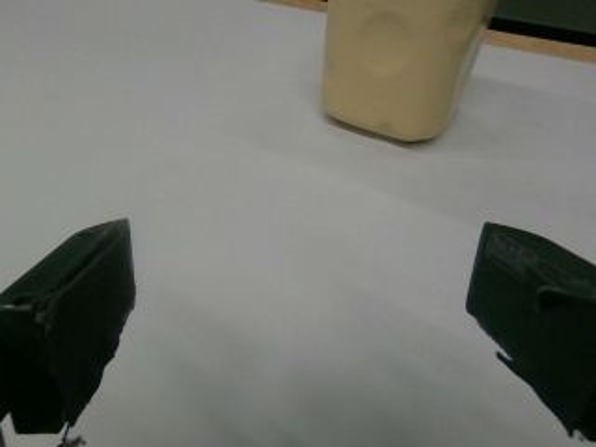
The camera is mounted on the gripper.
The distance from the camera to the spot at pixel column 317, row 270 is 20 cm.
Going straight from the cup at column 401, row 66 to the spot at pixel column 386, row 153 covers 6 cm.
In this image, the depth of the cup at column 401, row 66 is roughly 23 cm.
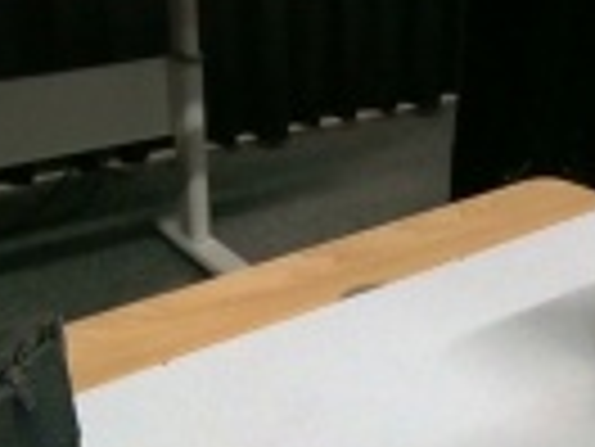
The distance from the camera to the spot at pixel column 313, row 151 is 268 cm.
Going straight from the spot at pixel column 443, row 336 to the spot at pixel column 286, row 205 covers 185 cm.
In this image, the depth of the spot at pixel column 286, row 205 is roughly 234 cm.
